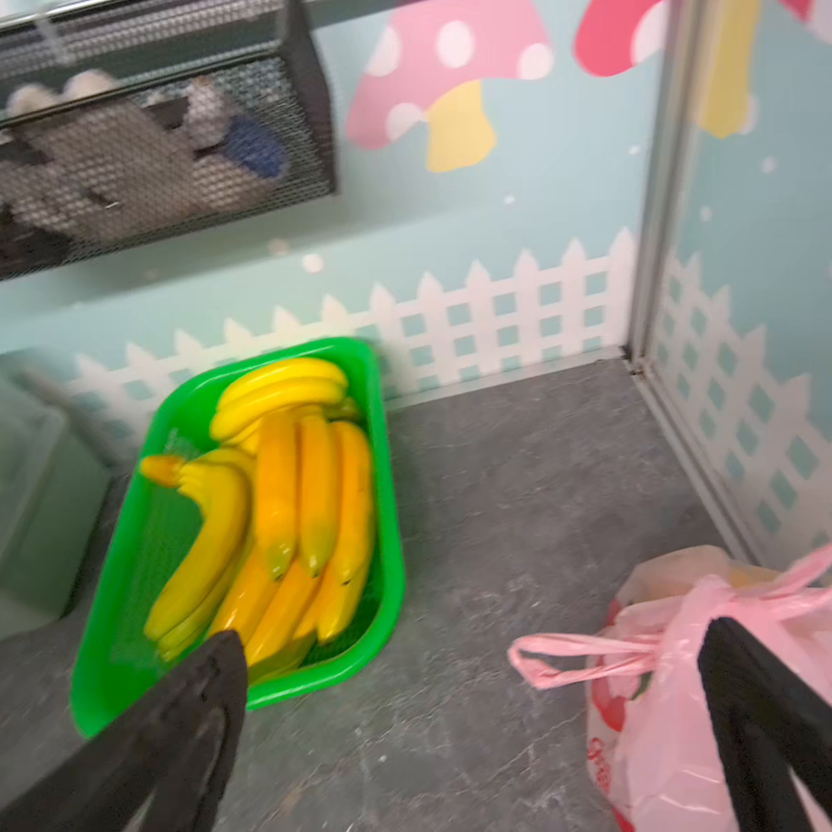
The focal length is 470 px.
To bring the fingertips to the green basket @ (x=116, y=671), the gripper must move 0.295 metres left, 0.272 metres down and 0.188 metres forward.
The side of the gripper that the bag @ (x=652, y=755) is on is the right.
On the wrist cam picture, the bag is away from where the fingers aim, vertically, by 0.182 metres down.
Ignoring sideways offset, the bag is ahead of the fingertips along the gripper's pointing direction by 0.083 metres.
